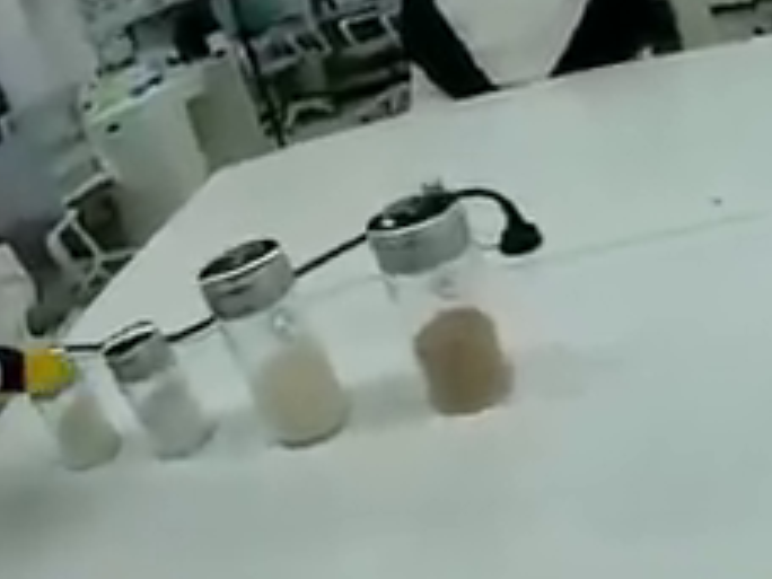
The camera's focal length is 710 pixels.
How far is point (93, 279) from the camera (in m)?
2.372
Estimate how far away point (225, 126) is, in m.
3.787
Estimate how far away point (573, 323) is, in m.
0.472
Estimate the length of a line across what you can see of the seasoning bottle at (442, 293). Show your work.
True span ~ 13.0 cm
Opposite edges: (406, 197), (485, 406)
Span in the image = sqrt((485 - 406)**2 + (406 - 197)**2) = 223 px
